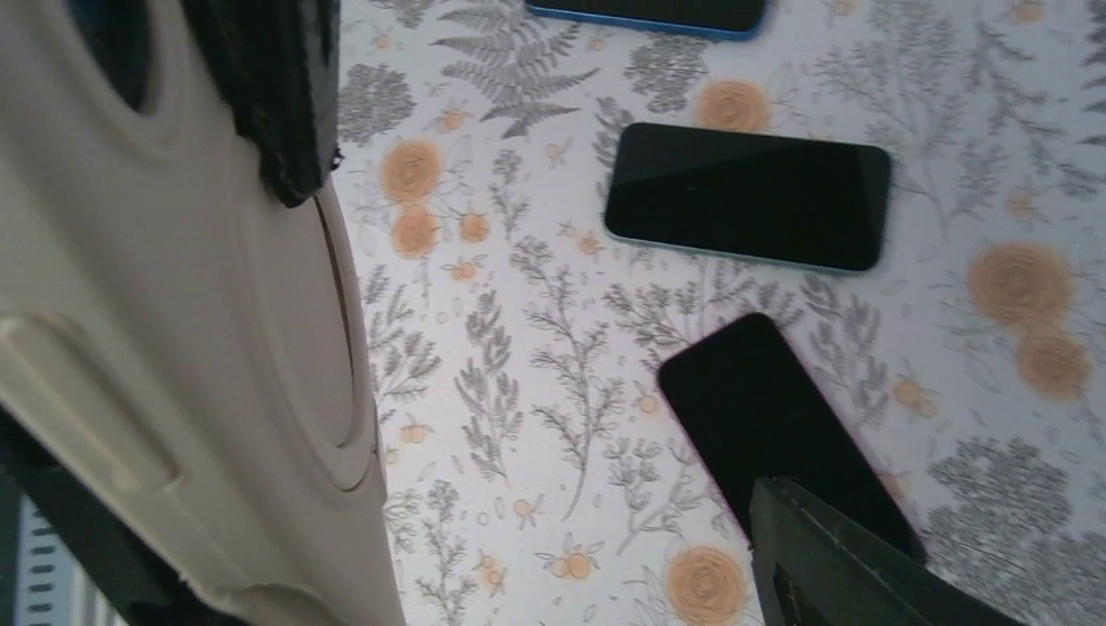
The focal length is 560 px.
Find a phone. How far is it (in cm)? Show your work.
Position in the image: (754, 196)
Edges: (611, 178), (886, 212)
Apparent size = √((886 - 611)² + (212 - 178)²) = 277 px
Real size ≈ 14.5 cm
Depth = focal length × real size / apparent size = 560 × 14.5 / 277 = 29.3 cm
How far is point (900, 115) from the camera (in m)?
0.304
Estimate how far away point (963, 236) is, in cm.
28.9
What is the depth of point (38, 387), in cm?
4.0
